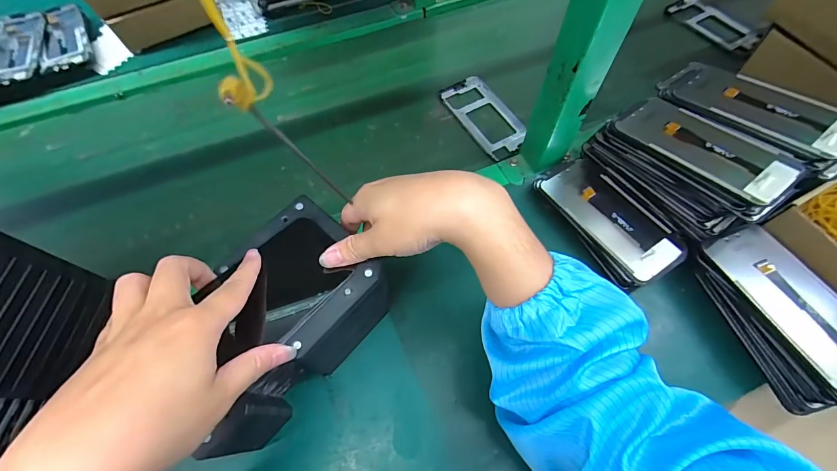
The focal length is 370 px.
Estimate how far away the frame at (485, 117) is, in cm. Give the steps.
Edge pixels: (453, 84), (516, 153)
True size ≈ 13.9 cm
Size in pixels = sqrt((516 - 453)^2 + (153 - 84)^2) = 93 px
Distance = focal length * true size / size in pixels = 370 * 13.9 / 93 = 55.3 cm
